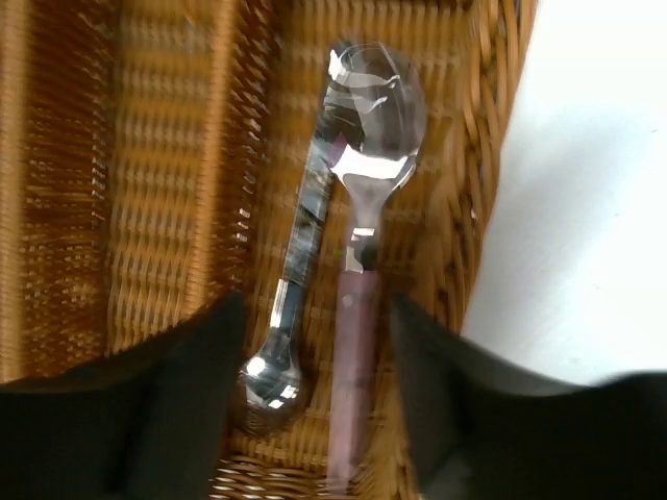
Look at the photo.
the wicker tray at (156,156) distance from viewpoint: 21.3 centimetres
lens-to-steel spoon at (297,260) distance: 20.3 centimetres
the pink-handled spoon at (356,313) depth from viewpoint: 19.4 centimetres
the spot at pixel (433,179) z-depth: 19.4 centimetres
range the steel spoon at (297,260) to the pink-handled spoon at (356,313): 3.9 centimetres
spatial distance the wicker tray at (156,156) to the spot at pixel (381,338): 15.1 centimetres
